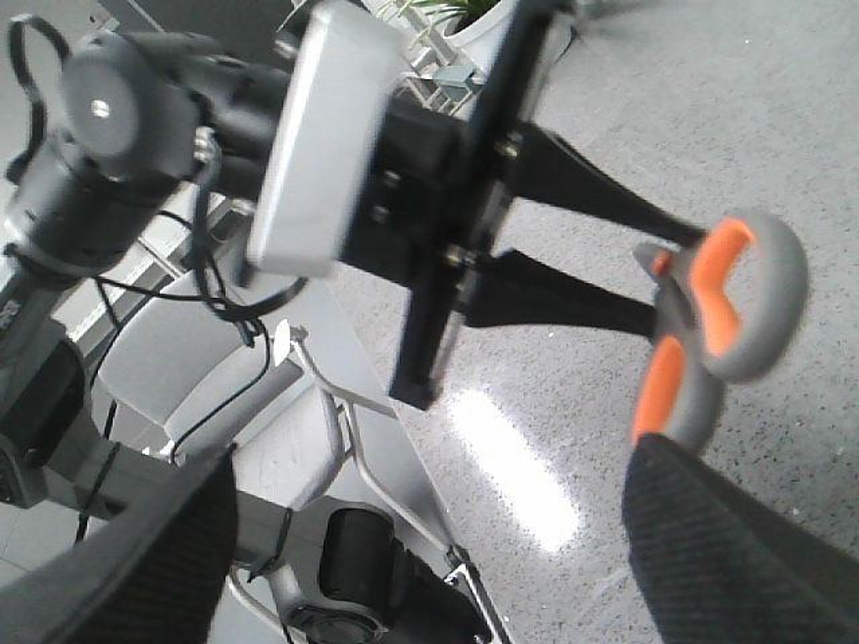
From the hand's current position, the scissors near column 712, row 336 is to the right.
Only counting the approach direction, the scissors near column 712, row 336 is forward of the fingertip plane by 51 mm.
